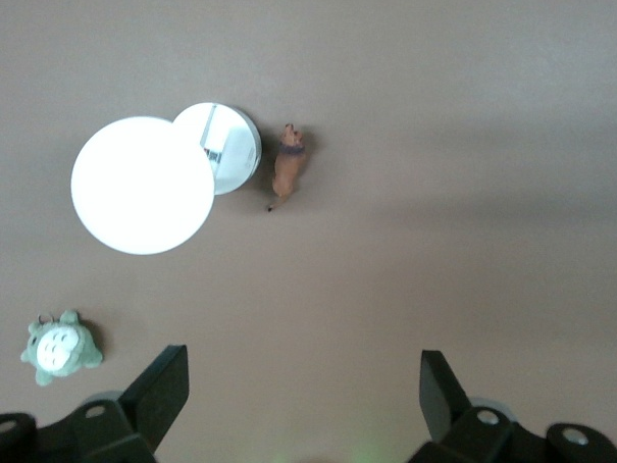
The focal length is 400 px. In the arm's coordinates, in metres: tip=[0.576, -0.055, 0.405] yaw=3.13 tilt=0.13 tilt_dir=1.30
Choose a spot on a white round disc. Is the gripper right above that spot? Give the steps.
White round disc: pixel (141, 182)
Spot straight below the gripper: (331, 205)
Gap right in the picture ≈ -0.153 m
Gap up in the picture ≈ 0.061 m
Picture right, in the arm's axes = (cos(yaw), sin(yaw)) = (cos(3.13), sin(3.13)) = (-1.000, 0.012)
Picture up, in the arm's axes = (-sin(yaw), cos(yaw)) = (-0.012, -1.000)
Move = gap right × picture right + gap up × picture up = -0.153 × (-1.000, 0.012) + 0.061 × (-0.012, -1.000) = (0.152, -0.063) m
New position = tip + move = (0.576, -0.055) + (0.152, -0.063) = (0.728, -0.118) m
Distance to move = √(0.152² + (-0.063)²) = 0.165 m
Lined up (within 0.02 m)? 0.165 ≥ 0.02, so no
